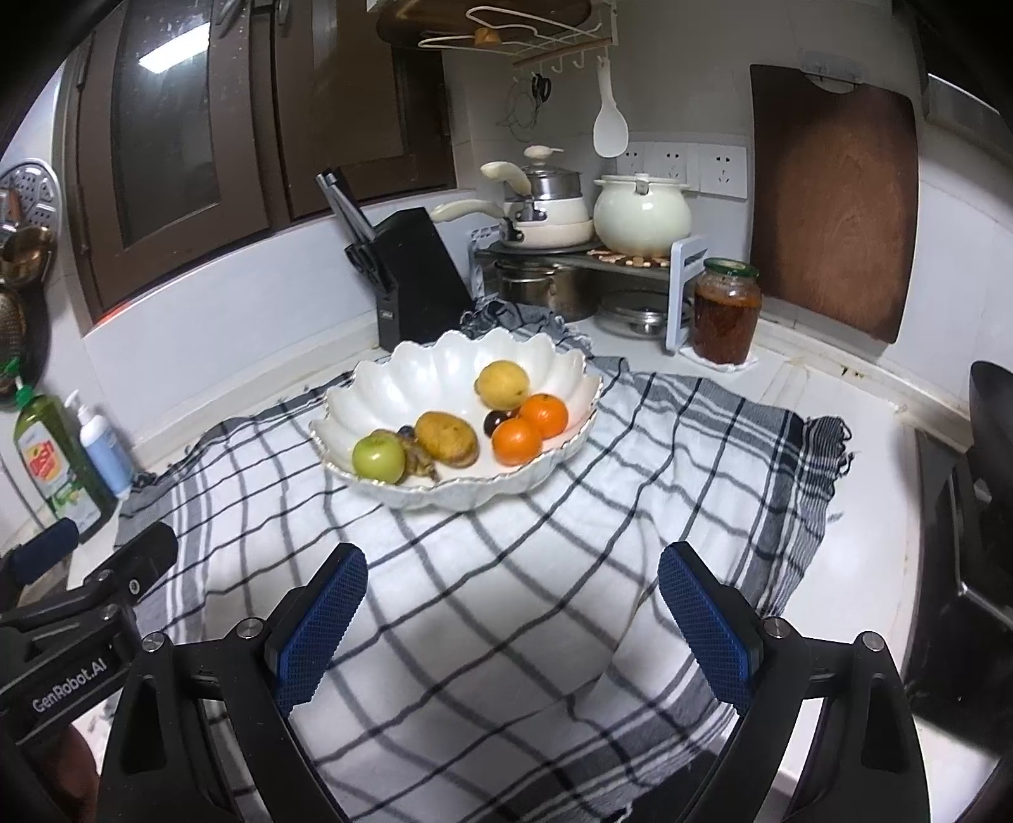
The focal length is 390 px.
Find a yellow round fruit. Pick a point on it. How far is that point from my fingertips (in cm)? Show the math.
Where the fingertips would meet: pixel (515, 543), depth ≈ 12.9 cm
Yellow round fruit: pixel (502, 383), depth ≈ 41.4 cm
Ahead = object depth - fingertip depth = 41.4 - 12.9 = 28.5 cm
Right of the fingertips ≈ -1.2 cm
Down from the fingertips ≈ -9.2 cm
Total distance = √(ahead² + right² + down²) = √(28.5² + (-1.2)² + (-9.2)²) = 30.0 cm
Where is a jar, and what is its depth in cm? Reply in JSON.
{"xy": [725, 311], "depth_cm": 46.0}
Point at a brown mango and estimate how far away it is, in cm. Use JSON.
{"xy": [447, 439], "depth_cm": 35.9}
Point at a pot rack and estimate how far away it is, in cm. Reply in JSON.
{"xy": [633, 266], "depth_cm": 50.8}
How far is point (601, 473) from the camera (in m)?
0.362
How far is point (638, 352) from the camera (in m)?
0.567
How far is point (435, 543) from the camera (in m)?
0.311
